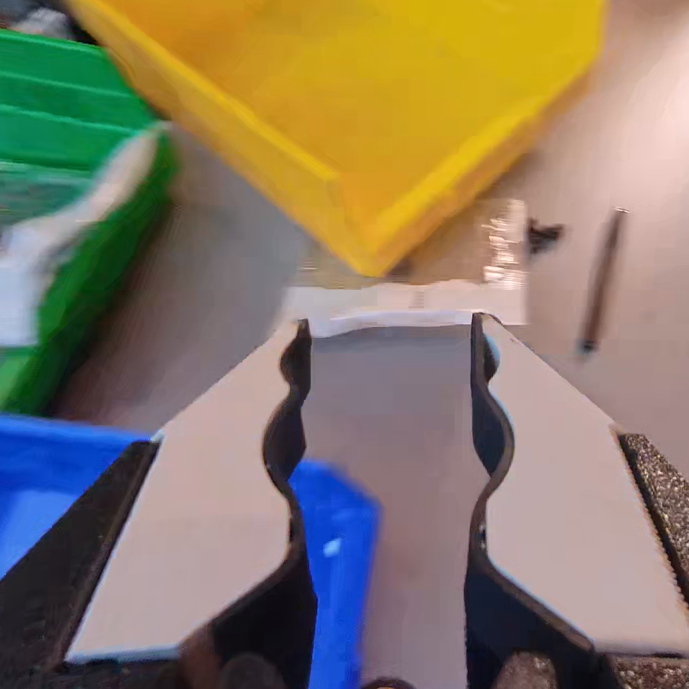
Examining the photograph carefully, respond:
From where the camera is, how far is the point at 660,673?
0.054 m

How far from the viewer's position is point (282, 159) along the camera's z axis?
28.1 centimetres

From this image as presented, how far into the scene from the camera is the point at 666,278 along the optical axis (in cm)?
31.5

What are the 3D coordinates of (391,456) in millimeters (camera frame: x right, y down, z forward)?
(28, 63, 296)

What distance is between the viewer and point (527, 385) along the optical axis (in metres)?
0.104

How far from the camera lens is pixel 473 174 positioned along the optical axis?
32.2 centimetres

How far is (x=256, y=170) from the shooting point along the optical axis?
34.9cm

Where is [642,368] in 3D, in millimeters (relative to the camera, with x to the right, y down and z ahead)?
(173, 14, 293)

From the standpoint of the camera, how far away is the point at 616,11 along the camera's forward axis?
16.59 inches

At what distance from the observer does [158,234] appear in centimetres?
39.3

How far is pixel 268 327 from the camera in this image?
0.346m
